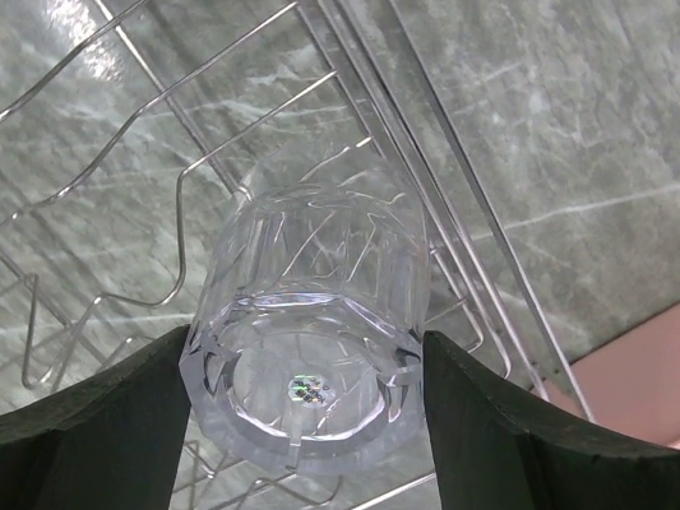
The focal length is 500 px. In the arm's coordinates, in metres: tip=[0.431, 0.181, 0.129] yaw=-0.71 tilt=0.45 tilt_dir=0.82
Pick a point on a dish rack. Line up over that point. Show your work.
Dish rack: pixel (345, 61)
Going straight down, the gripper lands at: (306, 338)
Gap right in the picture ~ 0.016 m
Gap up in the picture ~ 0.074 m
Picture right, in the arm's axes = (cos(yaw), sin(yaw)) = (cos(-0.71), sin(-0.71)) = (0.758, -0.652)
Picture up, in the arm's axes = (-sin(yaw), cos(yaw)) = (0.652, 0.758)
Move = gap right * picture right + gap up * picture up = 0.016 * (0.758, -0.652) + 0.074 * (0.652, 0.758) = (0.060, 0.046) m
New position = tip + move = (0.431, 0.181) + (0.060, 0.046) = (0.491, 0.227) m
Distance to move = sqrt(0.060**2 + 0.046**2) = 0.076 m
Lined up before the move (within 0.02 m)? 0.076 >= 0.02, so no
